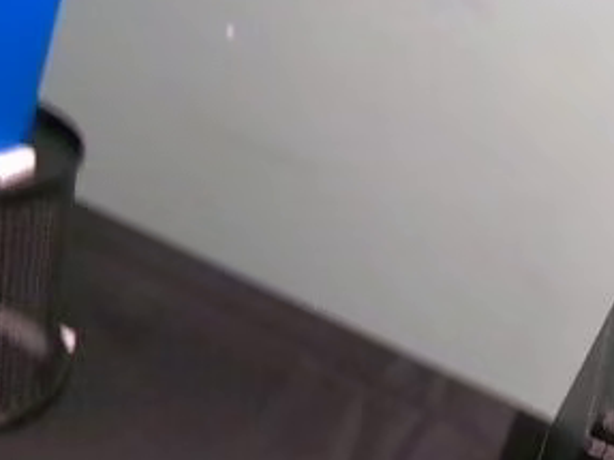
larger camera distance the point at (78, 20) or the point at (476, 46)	point at (78, 20)
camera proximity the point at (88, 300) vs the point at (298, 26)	point at (88, 300)
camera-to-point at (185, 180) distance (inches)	31.8
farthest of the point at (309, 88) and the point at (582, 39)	point at (309, 88)
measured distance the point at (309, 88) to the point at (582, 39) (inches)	9.0
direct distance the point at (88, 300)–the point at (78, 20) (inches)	18.4
